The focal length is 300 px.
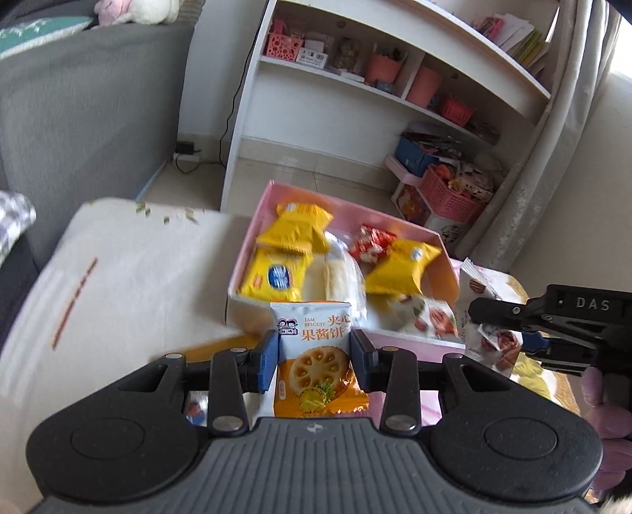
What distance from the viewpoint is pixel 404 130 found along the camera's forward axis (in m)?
1.07

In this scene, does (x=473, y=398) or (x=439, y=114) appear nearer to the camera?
(x=473, y=398)

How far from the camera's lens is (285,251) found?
298mm

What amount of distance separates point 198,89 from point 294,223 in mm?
876

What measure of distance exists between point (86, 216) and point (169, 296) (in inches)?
6.68

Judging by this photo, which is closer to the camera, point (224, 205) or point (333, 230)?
point (333, 230)

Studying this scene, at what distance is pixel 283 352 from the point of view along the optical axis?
132mm

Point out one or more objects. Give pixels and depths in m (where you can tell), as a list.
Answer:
- grey sofa (79, 119)
- pink box (253, 229): 0.284 m
- red candy (371, 243): 0.336 m
- pecan packet (433, 320): 0.256 m

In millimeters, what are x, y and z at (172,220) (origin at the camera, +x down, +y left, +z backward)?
(-55, 164, -308)

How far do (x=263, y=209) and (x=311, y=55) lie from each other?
0.72m

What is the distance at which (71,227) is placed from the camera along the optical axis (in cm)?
25.2

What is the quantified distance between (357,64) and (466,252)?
0.75 m

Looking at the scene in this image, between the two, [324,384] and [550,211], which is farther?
[550,211]

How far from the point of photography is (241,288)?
0.26m

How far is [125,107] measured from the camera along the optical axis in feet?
1.45

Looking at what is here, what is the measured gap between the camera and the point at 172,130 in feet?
2.70

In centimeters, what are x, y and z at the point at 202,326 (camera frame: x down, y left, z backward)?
(5.1, 9.6, -23.6)

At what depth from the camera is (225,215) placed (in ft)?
1.13
